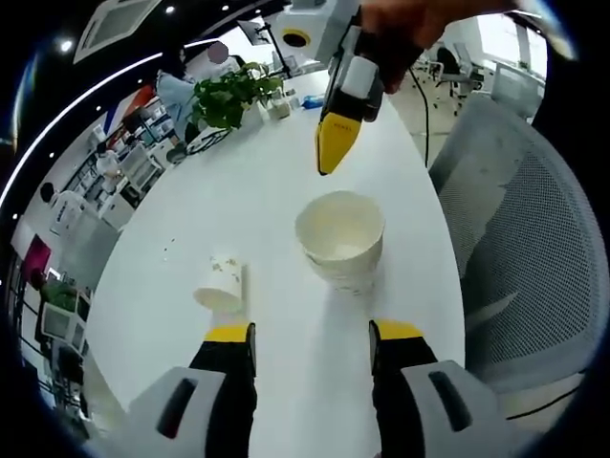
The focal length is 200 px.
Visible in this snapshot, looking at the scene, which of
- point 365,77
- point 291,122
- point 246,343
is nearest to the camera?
point 246,343

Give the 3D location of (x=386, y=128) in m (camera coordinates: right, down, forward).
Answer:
(0.218, -0.270, 0.463)

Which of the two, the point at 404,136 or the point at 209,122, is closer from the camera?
the point at 404,136

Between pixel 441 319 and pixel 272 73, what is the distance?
236.3cm

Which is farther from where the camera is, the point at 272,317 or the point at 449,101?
the point at 449,101

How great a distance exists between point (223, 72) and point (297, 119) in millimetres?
1607

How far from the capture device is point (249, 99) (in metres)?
0.653

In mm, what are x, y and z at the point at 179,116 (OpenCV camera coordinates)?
(-951, -846, 1126)

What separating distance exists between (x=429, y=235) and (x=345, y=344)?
0.190 meters

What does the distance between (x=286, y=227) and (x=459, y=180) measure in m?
0.324

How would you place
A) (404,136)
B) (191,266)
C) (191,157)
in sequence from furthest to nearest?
(191,157)
(404,136)
(191,266)

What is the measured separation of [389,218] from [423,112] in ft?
8.532

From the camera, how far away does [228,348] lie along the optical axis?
0.244 ft

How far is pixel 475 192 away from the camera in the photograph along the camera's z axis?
0.779 ft

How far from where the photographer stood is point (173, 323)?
0.295 metres

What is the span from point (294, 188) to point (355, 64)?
0.307m

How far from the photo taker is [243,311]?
276mm

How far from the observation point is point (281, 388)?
0.190 meters

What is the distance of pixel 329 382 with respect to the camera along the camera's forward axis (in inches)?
7.17

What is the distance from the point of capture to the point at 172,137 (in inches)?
163.65

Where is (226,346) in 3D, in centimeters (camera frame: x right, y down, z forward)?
(-3.6, 5.3, 7.6)

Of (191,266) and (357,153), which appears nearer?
(191,266)

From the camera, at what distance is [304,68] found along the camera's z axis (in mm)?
2668
